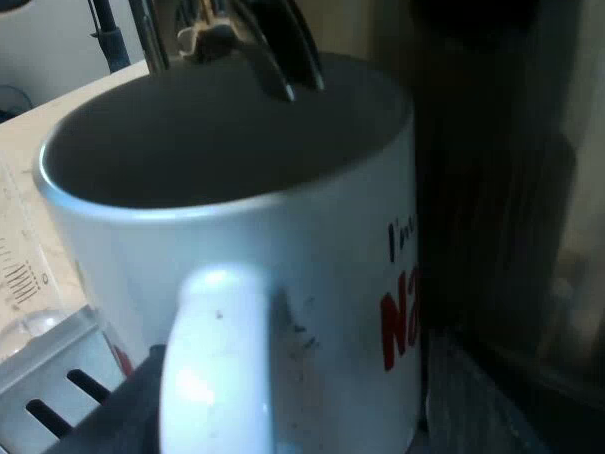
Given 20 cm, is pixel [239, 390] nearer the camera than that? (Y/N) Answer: Y
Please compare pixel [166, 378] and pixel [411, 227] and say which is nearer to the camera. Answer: pixel [166, 378]
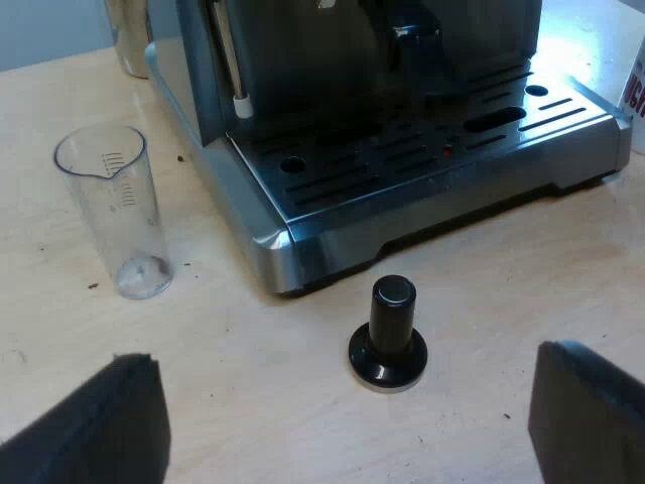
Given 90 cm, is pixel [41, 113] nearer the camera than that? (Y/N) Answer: Y
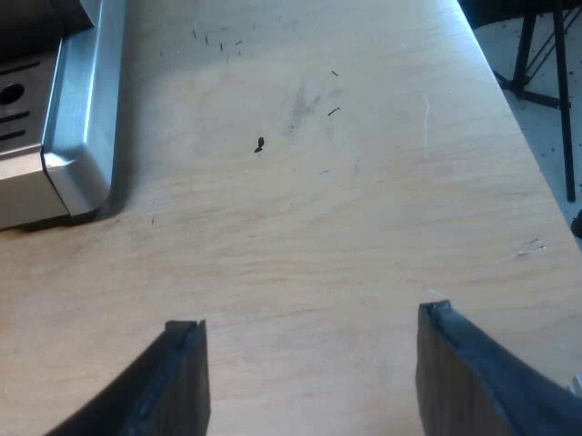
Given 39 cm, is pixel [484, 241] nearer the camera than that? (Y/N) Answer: Y
